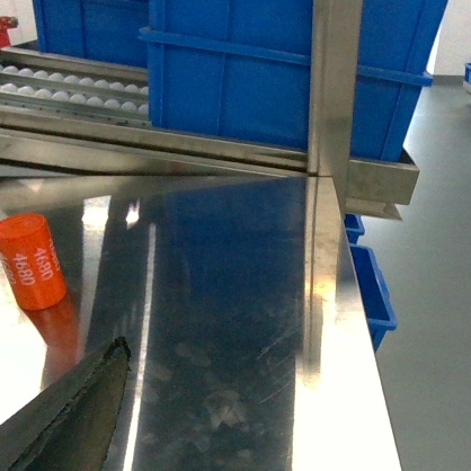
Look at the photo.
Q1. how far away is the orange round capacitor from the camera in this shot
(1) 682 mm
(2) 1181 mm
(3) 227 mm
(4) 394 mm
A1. 4

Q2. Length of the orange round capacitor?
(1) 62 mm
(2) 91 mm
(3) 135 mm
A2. 2

